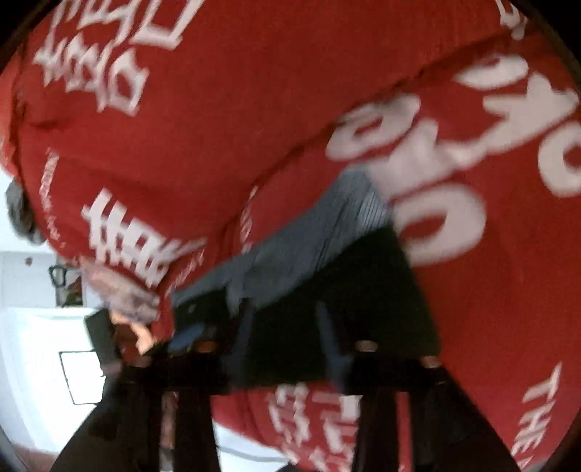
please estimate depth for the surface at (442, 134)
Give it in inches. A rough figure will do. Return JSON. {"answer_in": 6}
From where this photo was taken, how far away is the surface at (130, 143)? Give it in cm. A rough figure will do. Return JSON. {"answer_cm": 22}
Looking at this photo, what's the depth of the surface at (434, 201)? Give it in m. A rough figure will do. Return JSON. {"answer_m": 0.16}
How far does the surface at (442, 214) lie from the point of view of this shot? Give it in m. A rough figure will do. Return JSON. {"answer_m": 0.15}
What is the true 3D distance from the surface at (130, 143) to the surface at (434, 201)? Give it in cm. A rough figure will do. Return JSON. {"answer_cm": 35}
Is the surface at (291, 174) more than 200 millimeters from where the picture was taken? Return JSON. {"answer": true}
